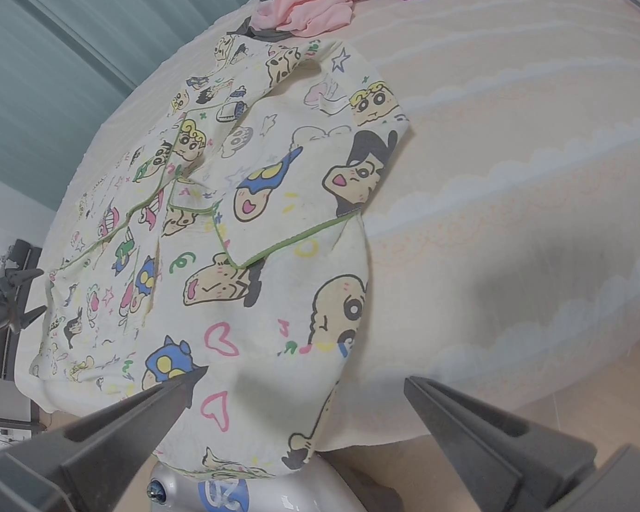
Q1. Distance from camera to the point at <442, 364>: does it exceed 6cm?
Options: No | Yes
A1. Yes

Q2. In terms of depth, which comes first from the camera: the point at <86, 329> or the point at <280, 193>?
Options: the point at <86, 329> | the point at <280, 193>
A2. the point at <280, 193>

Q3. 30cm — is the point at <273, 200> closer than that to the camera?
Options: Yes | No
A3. Yes

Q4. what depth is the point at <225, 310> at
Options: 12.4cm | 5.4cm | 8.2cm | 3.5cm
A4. 12.4cm

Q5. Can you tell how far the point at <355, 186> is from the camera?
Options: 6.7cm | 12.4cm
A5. 12.4cm

